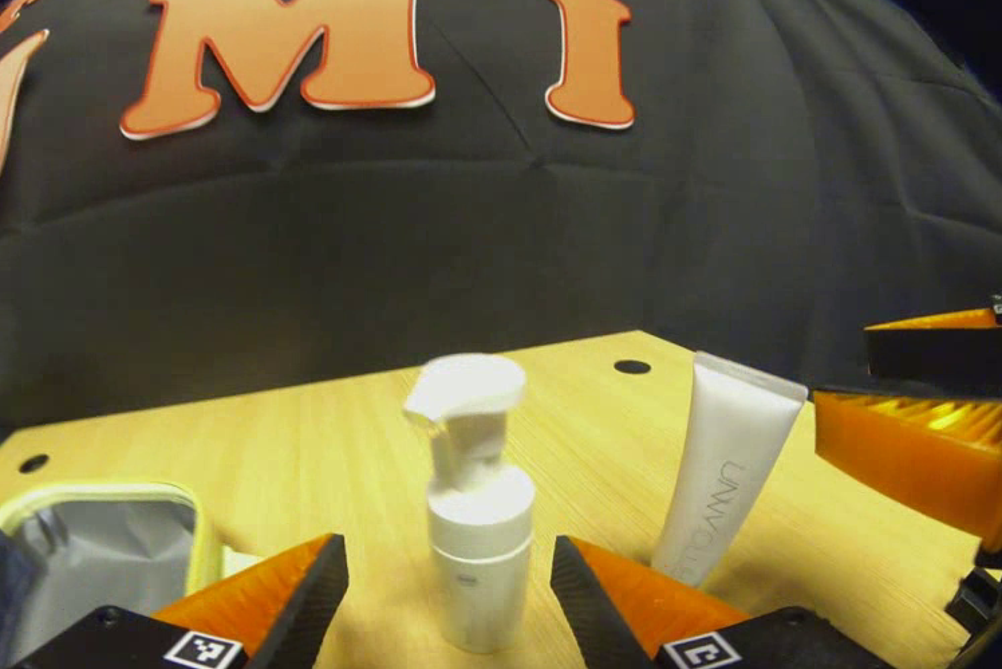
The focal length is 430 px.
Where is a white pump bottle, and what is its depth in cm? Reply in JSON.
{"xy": [477, 626], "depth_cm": 18.0}
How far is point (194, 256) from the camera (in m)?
0.437
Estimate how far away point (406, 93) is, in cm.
40.7
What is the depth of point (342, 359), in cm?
57.3
